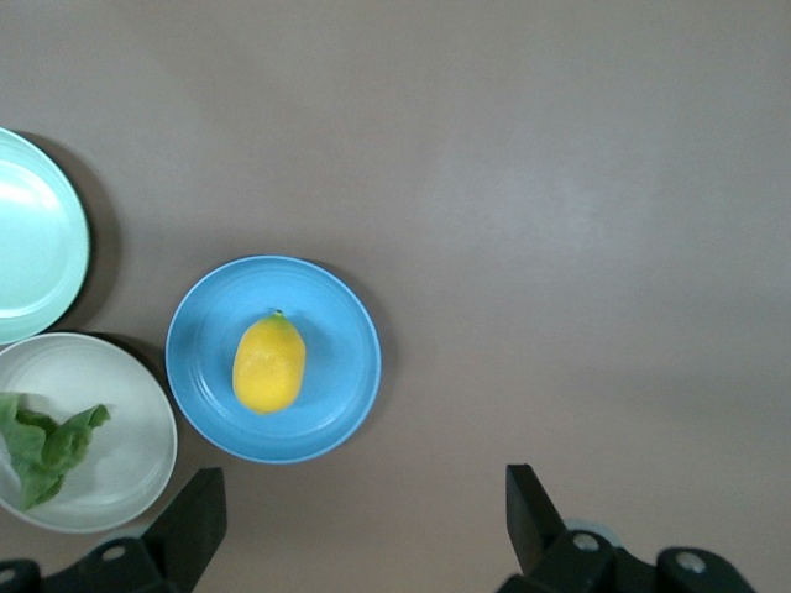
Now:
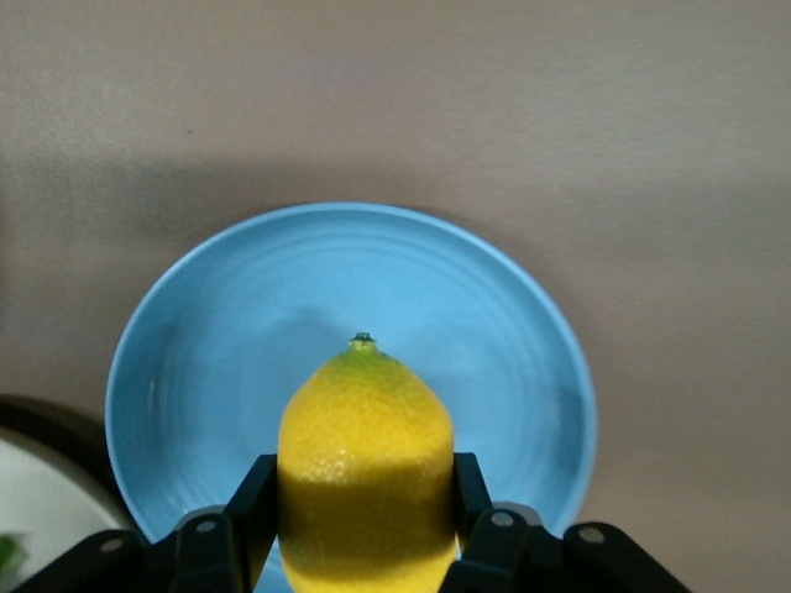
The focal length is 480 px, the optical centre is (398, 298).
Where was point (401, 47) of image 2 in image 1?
[308, 195]
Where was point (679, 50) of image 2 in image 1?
[421, 204]
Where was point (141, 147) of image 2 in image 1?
[195, 226]
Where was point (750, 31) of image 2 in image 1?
[449, 199]
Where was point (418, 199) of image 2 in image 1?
[312, 256]
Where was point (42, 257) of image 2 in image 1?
[144, 270]
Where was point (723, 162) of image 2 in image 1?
[443, 250]
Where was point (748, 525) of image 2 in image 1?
[469, 424]
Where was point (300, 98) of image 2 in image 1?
[265, 212]
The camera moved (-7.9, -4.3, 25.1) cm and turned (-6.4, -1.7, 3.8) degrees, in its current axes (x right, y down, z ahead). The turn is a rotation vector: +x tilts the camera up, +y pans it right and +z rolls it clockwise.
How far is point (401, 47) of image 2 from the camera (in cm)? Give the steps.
Same point in image 1: (308, 195)
Lens distortion: small
With the camera's turn undone = (308, 195) rotated by (6.4, 1.7, -3.8) degrees = (312, 144)
Parallax in y = 144 - 47 = 97 px
Pixels from centre = 144 - 298 = -154 px
Depth = (focal length · move down - pixels from centre · move ahead) / parallax = (480 · (-4.3) - (-154) · 25.1) / 97 = (-2064 - (-3865.4)) / 97 = 1801.4 / 97 = 18.6 cm
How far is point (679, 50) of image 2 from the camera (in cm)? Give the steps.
Same point in image 1: (421, 204)
Lens distortion: small
With the camera's turn undone = (421, 204) rotated by (6.4, 1.7, -3.8) degrees = (428, 145)
Parallax in x = 428 - 679 = -251 px
Pixels from centre = 428 - 398 = 30 px
Depth = (focal length · move right - pixels from centre · move ahead) / parallax = (480 · (-7.9) - 30 · 25.1) / (-251) = (-3792 - 753) / (-251) = -4545 / (-251) = 18.1 cm
